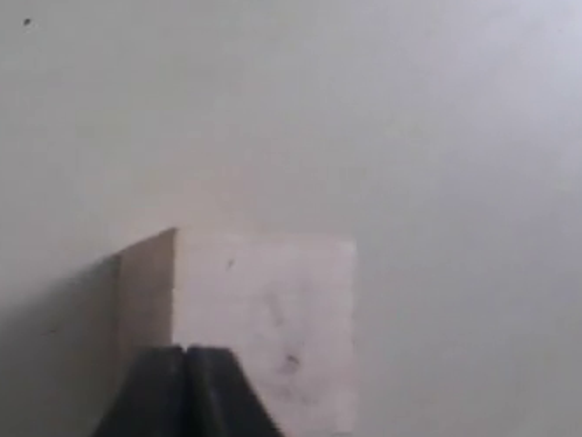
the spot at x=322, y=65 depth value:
24 cm
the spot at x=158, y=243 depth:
17 cm
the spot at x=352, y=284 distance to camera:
18 cm
